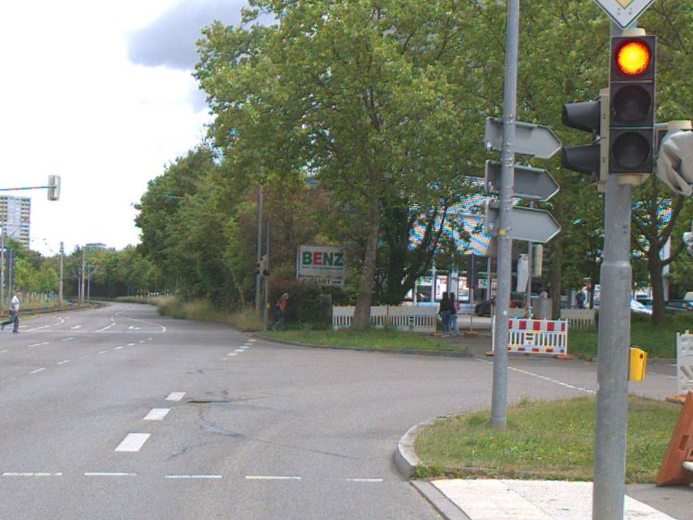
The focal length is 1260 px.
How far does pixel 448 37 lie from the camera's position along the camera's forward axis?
1790 inches

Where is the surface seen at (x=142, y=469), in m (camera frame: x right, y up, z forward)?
(-1.85, -1.80, 11.24)

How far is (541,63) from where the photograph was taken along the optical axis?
132ft

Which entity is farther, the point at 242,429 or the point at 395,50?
the point at 395,50

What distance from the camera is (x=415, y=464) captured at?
36.7 ft

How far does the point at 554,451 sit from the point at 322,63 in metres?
31.9

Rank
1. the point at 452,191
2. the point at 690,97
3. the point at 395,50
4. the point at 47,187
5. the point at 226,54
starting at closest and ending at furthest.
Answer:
1. the point at 690,97
2. the point at 395,50
3. the point at 226,54
4. the point at 452,191
5. the point at 47,187

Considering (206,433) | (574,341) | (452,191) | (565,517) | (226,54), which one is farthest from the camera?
(452,191)

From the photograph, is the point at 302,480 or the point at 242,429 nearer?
the point at 302,480

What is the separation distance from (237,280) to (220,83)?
22.4 meters

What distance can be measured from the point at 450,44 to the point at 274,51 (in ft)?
22.0

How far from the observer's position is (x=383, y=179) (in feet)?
155

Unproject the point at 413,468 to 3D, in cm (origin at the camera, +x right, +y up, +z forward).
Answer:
(59, -175, 1111)

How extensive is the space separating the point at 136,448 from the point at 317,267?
42891 mm

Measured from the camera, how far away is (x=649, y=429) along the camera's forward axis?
1454 cm

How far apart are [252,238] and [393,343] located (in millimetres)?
22861

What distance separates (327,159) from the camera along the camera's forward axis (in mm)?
51184

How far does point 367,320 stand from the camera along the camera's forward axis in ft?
153

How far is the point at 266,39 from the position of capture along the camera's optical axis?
4417 centimetres

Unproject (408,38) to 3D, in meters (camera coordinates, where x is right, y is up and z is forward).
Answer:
(2.20, 7.52, 45.49)

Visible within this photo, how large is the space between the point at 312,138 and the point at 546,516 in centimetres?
3652

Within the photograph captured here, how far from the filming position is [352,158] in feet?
149
